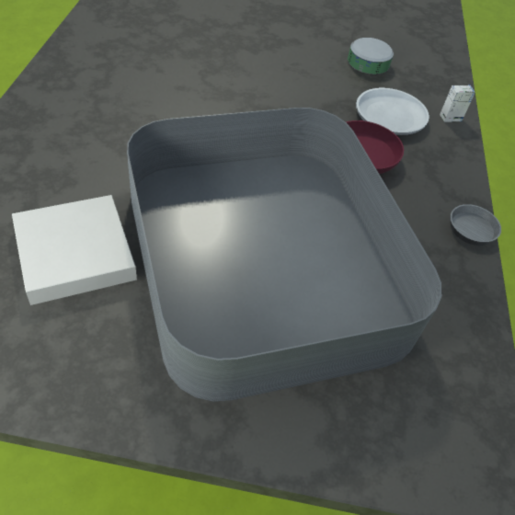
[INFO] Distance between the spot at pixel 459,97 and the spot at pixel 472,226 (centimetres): 27.0
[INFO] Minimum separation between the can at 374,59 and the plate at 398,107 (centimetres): 6.4
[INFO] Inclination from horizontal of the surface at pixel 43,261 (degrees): 0
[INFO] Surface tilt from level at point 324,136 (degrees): 90
